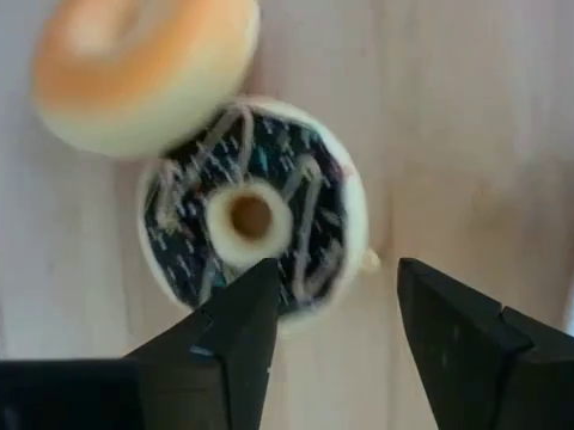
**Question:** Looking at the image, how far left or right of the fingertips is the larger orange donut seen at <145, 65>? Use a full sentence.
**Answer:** The left/right gap between the gripper fingers and the larger orange donut seen at <145, 65> measures 5.6 cm to the left.

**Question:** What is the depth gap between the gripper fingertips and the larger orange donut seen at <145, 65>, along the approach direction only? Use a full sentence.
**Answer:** The along-axis distance from the fingertips to the larger orange donut seen at <145, 65> works out to 1.7 cm.

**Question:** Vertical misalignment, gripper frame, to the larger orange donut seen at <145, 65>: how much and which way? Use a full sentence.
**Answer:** Relative to where the jaws point in the wrist view, the larger orange donut seen at <145, 65> is 5.7 cm up.

